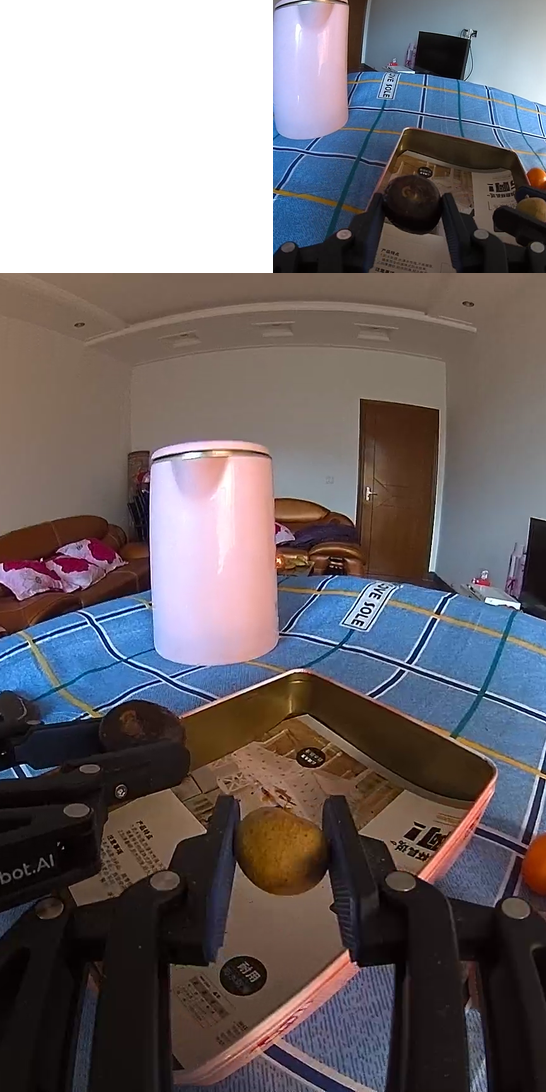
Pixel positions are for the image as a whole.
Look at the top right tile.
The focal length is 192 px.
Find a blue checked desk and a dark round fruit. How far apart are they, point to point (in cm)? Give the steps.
Blue checked desk: at (293, 168), depth ≈ 20.3 cm
Dark round fruit: at (412, 202), depth ≈ 10.4 cm
Difference across the image ≈ 14.7 cm
Depth difference = 20.3 − 10.4 = 9.9 cm
Distance = √(difference across the image² + depth difference²) = √(14.7² + 9.9²) = 17.7 cm
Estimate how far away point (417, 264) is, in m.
0.139
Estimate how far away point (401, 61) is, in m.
2.678
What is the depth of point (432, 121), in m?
0.358
